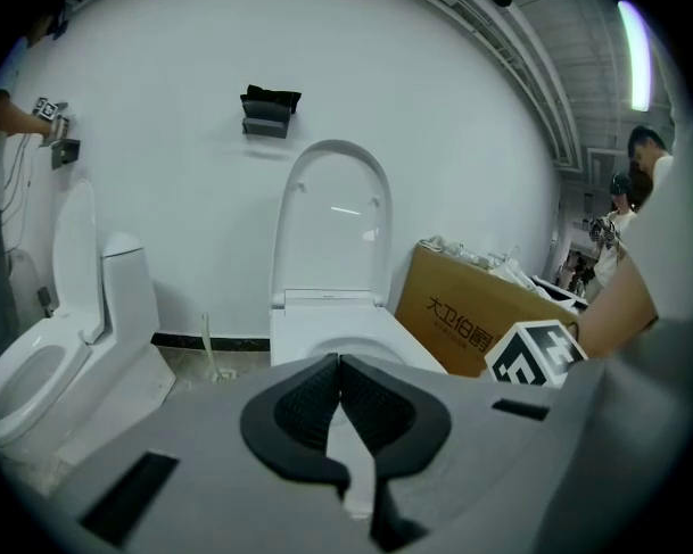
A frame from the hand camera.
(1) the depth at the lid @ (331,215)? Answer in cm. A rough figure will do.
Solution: It's roughly 52 centimeters from the lens.
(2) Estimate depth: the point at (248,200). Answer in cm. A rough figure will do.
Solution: 58 centimeters or so.
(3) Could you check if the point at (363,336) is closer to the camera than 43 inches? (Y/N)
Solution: Y
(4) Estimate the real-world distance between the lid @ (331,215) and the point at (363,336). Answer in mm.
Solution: Somewhere around 375 millimeters.
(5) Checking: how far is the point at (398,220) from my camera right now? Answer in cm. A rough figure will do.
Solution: The depth is 83 centimeters.
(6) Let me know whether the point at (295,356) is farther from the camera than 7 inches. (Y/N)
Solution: Y
